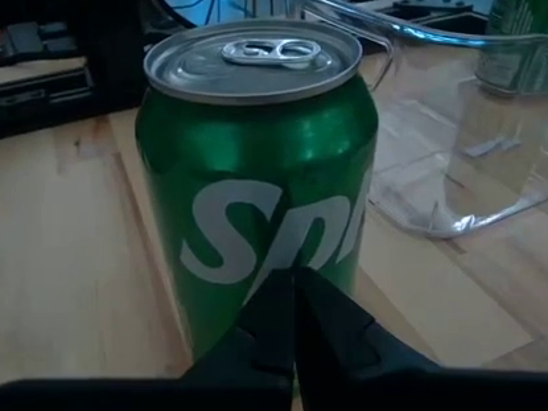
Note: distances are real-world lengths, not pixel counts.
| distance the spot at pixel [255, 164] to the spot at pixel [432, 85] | 336 mm |
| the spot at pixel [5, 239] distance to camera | 238 mm |
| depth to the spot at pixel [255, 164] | 94 mm |
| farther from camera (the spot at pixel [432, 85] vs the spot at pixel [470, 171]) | the spot at pixel [432, 85] |
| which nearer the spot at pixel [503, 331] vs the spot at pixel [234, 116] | the spot at pixel [234, 116] |
